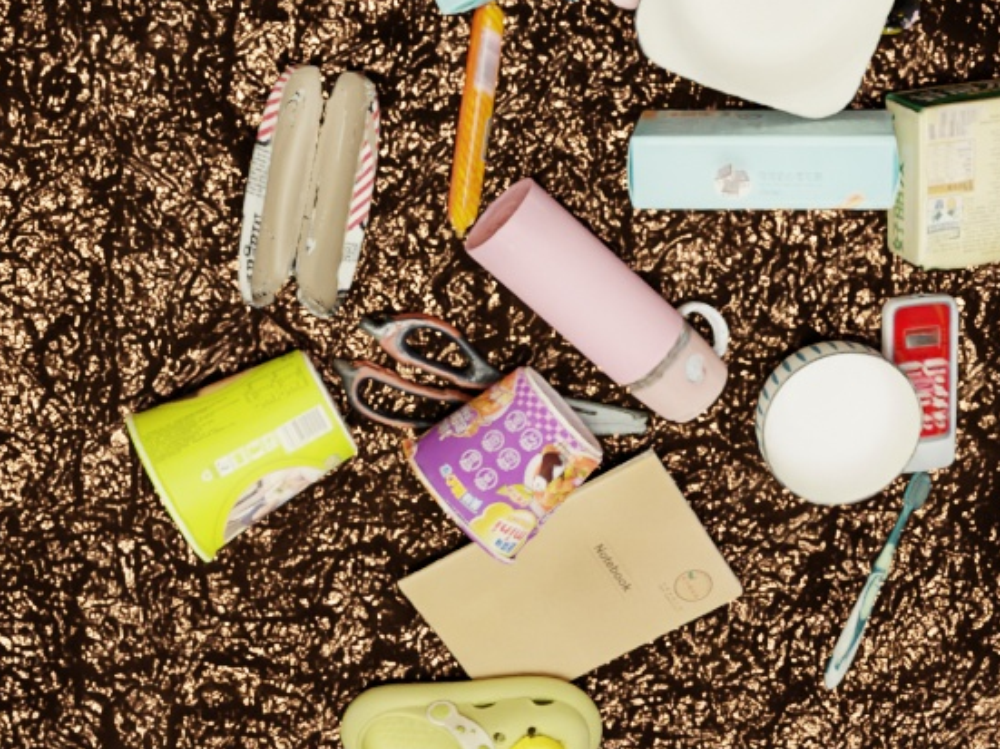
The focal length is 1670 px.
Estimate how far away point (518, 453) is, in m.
1.073
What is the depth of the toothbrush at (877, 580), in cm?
126.3
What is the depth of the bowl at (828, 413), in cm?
118.8
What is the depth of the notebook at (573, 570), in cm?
120.2
